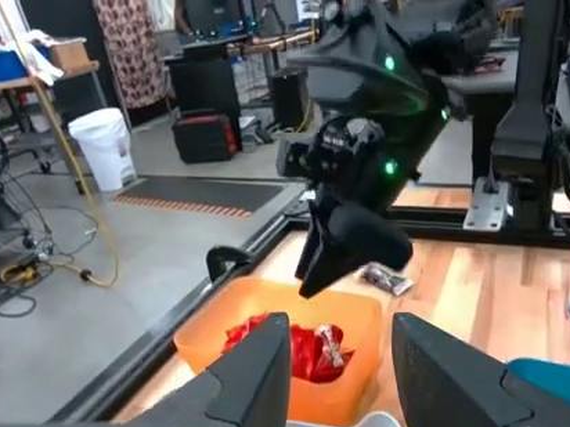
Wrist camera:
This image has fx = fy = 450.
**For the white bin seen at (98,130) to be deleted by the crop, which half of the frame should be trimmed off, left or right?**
Left

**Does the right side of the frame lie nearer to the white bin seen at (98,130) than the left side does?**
No

